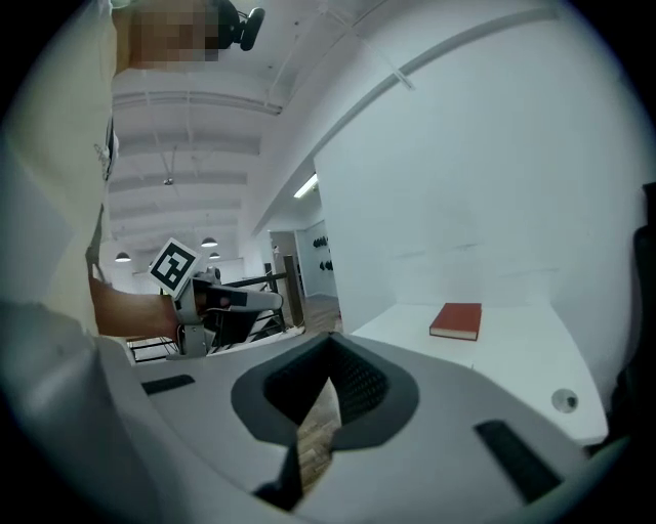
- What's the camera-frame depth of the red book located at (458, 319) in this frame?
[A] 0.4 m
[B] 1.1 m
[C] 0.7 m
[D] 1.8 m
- [A] 0.4 m
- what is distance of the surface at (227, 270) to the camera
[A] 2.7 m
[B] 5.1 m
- [B] 5.1 m
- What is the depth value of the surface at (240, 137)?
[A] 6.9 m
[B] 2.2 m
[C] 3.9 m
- [B] 2.2 m
